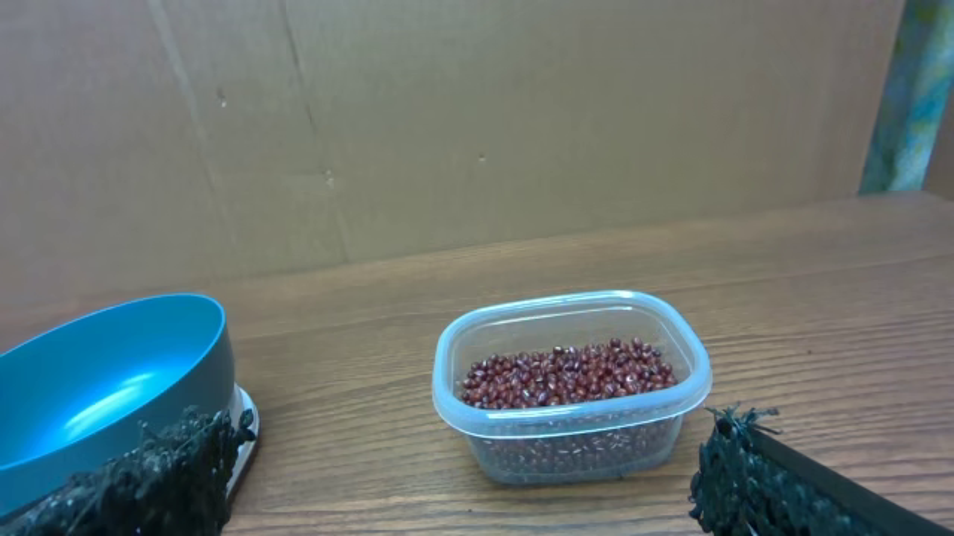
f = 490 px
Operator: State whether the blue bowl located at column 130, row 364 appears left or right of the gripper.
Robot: I'd say left.
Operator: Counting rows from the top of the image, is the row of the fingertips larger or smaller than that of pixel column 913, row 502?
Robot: The row number is smaller for the fingertips.
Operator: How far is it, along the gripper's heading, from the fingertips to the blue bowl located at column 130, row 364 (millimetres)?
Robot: That'd be 233 mm.
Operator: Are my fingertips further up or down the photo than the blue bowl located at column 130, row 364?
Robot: The fingertips are further down in the photo.
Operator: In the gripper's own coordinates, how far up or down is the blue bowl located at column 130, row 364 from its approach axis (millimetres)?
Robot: It's 153 mm down.
